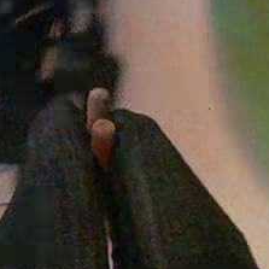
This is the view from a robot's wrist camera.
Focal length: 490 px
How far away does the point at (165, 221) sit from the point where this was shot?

About 68 mm from the camera.

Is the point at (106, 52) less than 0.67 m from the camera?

yes

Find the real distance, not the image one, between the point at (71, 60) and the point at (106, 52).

Roughly 23 mm in a straight line.

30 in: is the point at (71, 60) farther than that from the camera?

no

